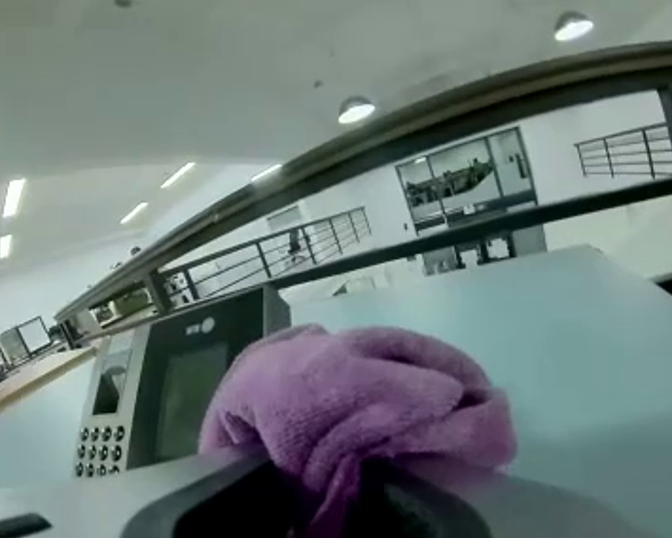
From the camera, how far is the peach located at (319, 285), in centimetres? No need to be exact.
Not found.
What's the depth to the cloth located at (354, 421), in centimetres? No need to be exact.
8 centimetres.
